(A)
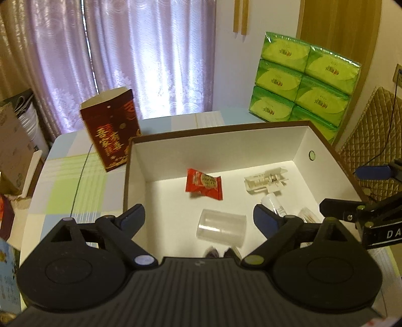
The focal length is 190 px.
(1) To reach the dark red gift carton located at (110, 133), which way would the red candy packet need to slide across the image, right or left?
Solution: left
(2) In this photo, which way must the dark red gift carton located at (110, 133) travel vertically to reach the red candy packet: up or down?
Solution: down
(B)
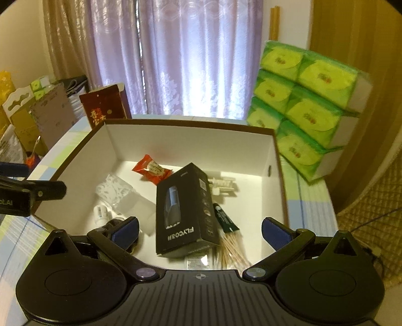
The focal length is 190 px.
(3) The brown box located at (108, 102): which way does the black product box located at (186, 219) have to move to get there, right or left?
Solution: left
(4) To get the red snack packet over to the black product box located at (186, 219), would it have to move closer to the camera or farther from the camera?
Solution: closer
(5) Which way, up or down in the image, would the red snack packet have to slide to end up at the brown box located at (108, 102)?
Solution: up
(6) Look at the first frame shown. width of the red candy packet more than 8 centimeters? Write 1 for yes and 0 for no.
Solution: 0
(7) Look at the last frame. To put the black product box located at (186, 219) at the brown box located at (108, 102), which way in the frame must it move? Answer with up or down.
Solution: up
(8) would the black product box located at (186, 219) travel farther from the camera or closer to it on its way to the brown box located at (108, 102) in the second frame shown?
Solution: farther
